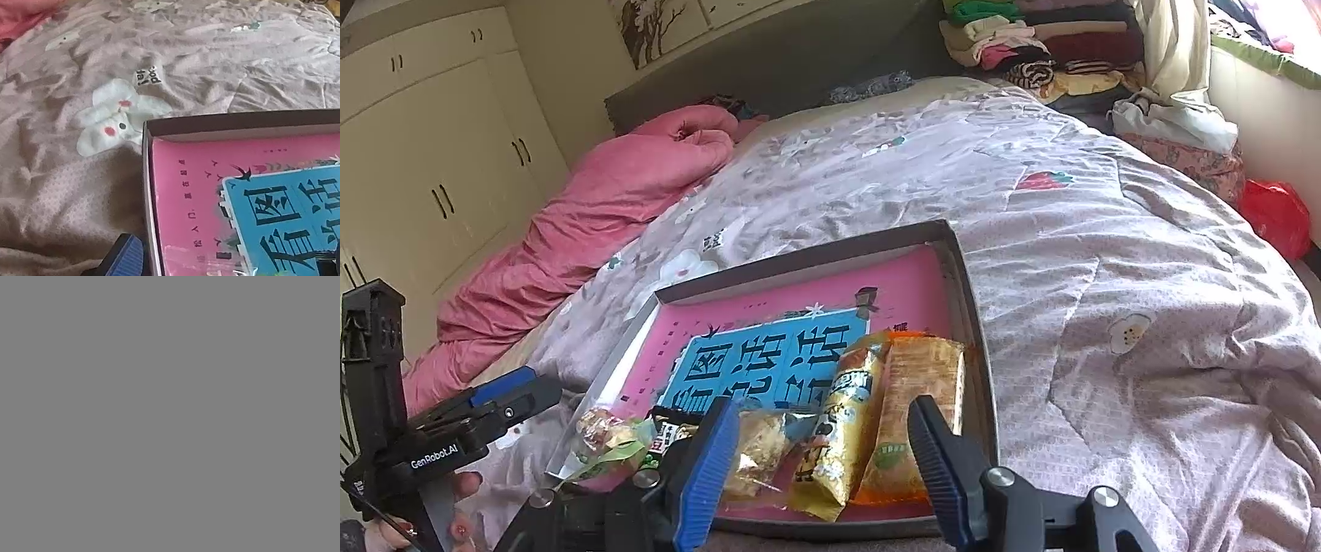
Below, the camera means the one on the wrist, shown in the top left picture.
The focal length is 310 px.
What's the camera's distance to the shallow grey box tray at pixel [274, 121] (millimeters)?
300
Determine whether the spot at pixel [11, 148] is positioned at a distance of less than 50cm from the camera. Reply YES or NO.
YES
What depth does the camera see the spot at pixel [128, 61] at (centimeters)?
46.1
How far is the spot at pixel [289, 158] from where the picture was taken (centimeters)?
27.9
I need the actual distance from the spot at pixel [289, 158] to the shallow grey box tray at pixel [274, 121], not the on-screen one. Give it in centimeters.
4.3
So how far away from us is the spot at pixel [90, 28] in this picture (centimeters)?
62.3
